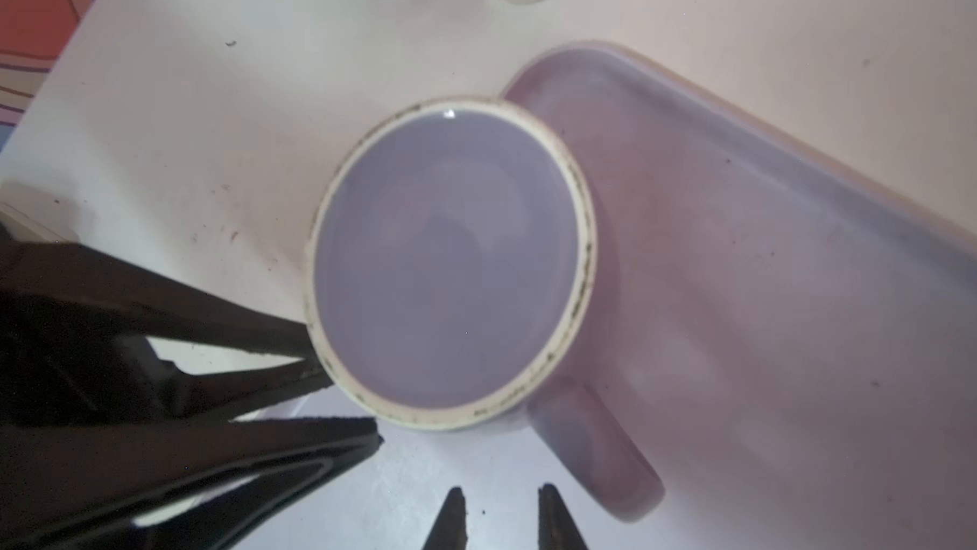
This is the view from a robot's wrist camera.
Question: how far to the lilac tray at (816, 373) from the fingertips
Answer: About 12.3 centimetres.

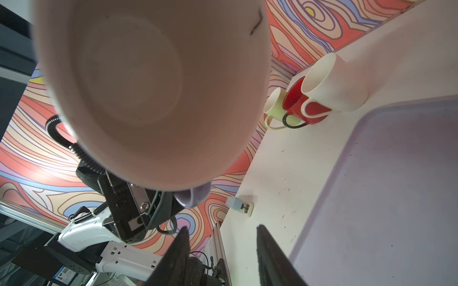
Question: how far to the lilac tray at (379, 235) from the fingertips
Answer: About 23.9 centimetres.

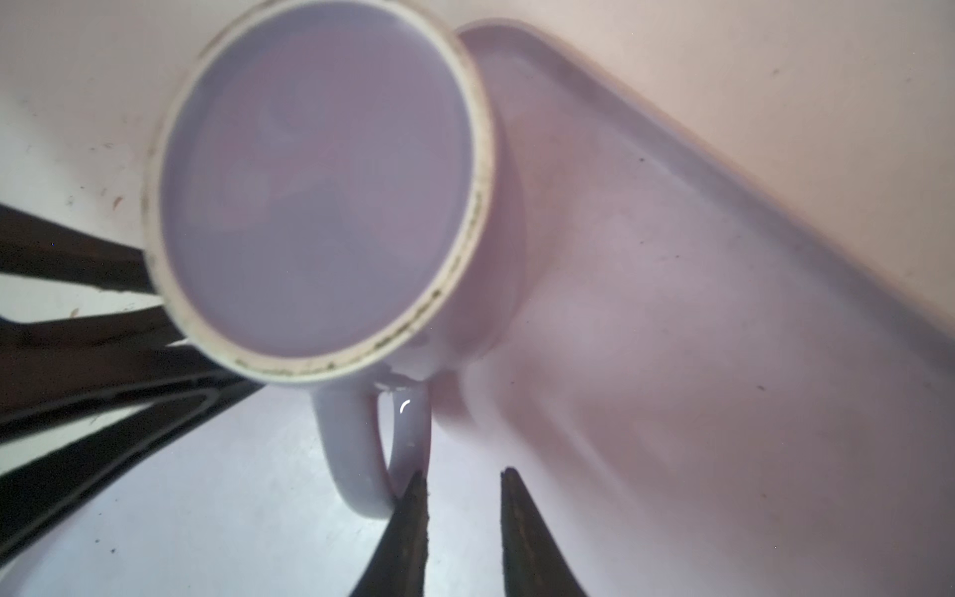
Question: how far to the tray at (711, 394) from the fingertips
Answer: About 9.9 centimetres.

